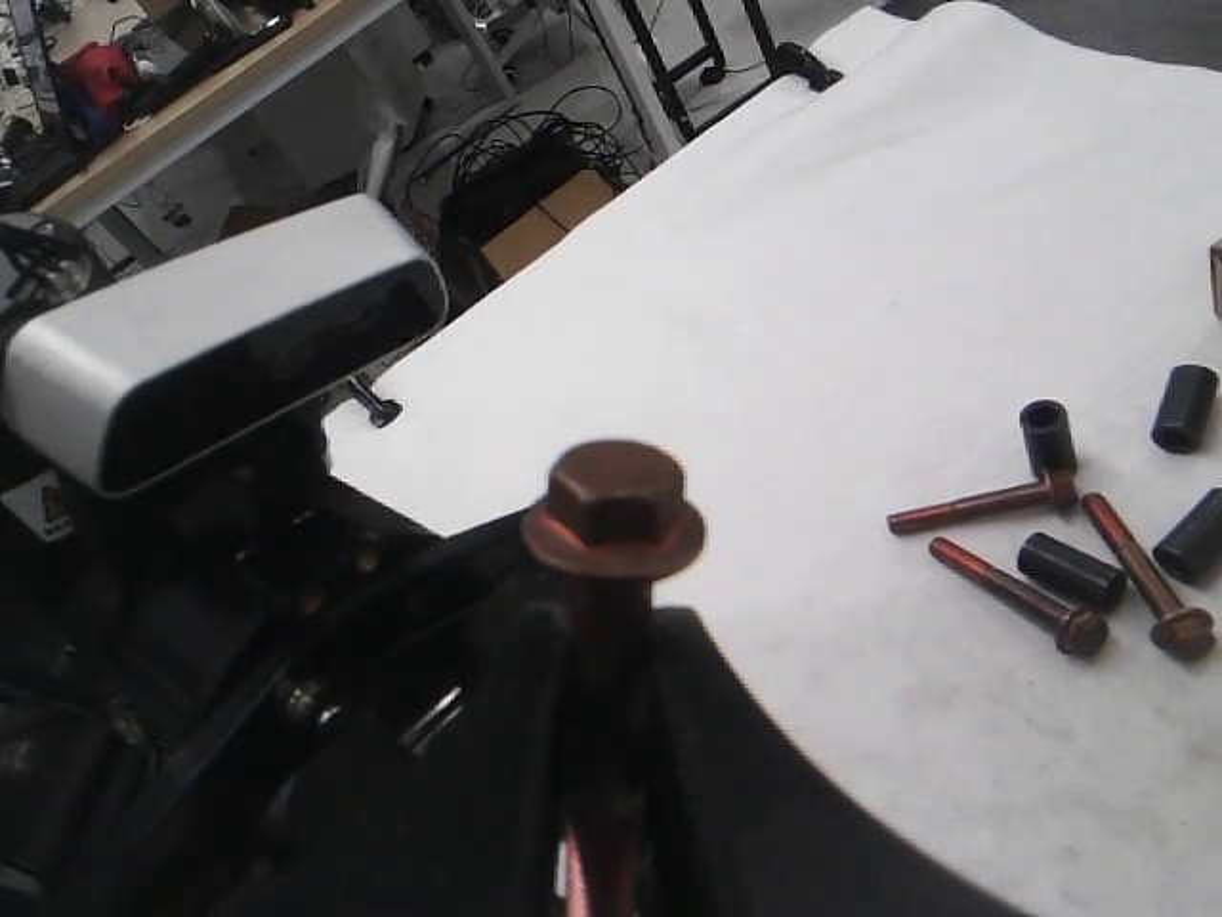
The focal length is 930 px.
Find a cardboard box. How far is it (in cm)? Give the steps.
Pixel: (545, 224)
Endpoints: (493, 266), (602, 179)
Size in the image = √((602 − 493)² + (266 − 179)²) = 139 px
Physical size ≈ 29.2 cm
Depth = focal length × physical size / size in the image = 930 × 29.2 / 139 = 195.4 cm
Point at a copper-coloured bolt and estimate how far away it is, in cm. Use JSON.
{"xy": [1054, 491], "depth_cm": 37.4}
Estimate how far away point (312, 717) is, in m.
0.167
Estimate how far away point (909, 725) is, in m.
0.351
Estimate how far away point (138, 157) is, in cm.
149.3
